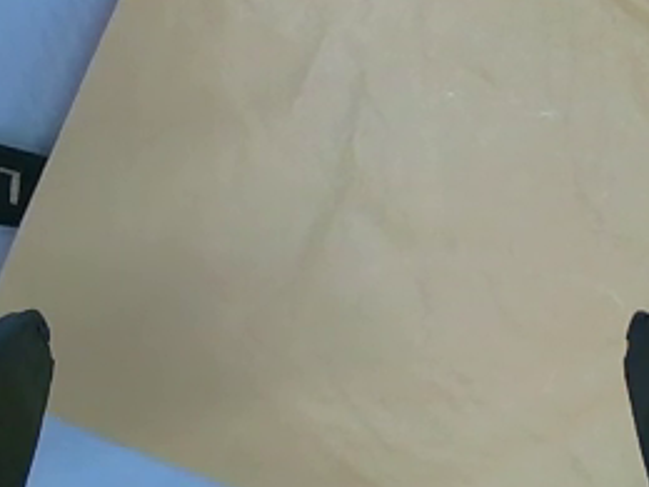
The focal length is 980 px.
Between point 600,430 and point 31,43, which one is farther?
point 600,430

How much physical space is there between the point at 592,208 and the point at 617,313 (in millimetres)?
36

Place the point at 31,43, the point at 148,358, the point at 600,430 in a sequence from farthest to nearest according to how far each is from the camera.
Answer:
the point at 600,430, the point at 148,358, the point at 31,43

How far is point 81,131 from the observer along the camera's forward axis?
273mm

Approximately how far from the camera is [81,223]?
280mm

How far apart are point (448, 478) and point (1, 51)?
0.613 ft

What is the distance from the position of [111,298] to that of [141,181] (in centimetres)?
3.6

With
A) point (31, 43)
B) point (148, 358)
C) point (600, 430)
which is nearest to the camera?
point (31, 43)

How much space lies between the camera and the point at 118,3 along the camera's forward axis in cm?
26.6

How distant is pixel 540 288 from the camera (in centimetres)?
30.3

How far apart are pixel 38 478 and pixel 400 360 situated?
116mm

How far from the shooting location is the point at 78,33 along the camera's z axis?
273 millimetres

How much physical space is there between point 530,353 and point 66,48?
0.17 m

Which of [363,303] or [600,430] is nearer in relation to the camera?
[363,303]

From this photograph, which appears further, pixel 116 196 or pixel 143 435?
pixel 143 435

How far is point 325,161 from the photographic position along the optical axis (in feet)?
0.93

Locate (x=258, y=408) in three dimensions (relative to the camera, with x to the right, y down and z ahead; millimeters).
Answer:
(-20, 50, 301)

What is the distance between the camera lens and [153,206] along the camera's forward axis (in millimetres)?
281

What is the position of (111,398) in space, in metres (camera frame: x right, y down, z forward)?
(-0.064, 0.046, 0.295)

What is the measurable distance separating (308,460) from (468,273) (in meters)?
0.08

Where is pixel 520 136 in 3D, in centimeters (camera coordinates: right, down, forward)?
(5.9, -3.2, 29.1)

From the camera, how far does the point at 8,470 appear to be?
0.438ft

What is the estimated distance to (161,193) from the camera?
0.28 meters
